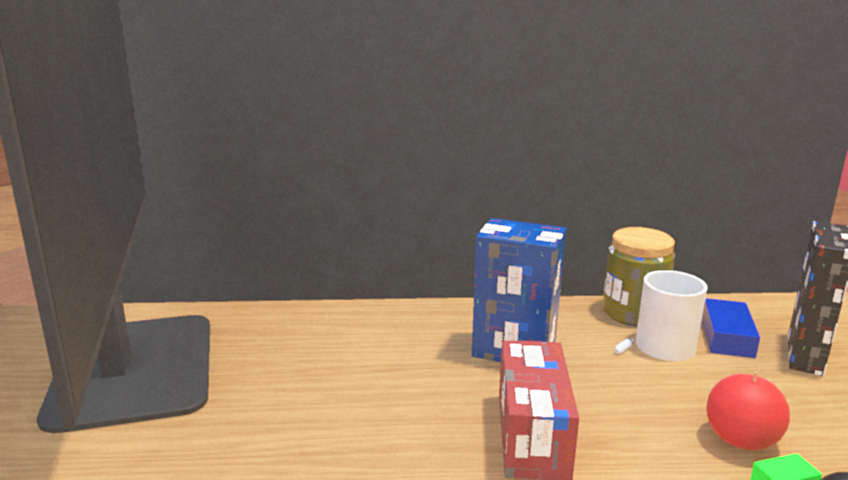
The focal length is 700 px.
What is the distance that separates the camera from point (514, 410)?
634mm

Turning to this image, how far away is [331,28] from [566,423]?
2.440 feet

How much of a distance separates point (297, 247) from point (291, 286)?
0.254ft

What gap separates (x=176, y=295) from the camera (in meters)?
1.26

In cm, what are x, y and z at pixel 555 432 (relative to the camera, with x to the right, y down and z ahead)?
(11.9, 17.4, 63.2)

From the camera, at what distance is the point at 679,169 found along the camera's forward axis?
1.23m

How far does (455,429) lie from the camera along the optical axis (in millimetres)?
723

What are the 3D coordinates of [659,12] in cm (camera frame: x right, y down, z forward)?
(37.9, -36.6, 112.5)

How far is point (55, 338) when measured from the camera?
0.50m

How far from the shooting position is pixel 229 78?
112.5 centimetres

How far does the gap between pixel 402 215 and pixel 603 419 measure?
586mm

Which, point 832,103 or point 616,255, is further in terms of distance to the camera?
point 832,103

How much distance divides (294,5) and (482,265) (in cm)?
55.6

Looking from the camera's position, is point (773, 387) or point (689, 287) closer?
point (773, 387)

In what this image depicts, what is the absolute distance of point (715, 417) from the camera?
68.8 cm

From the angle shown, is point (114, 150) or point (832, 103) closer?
point (114, 150)

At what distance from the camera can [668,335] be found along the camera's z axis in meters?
0.84
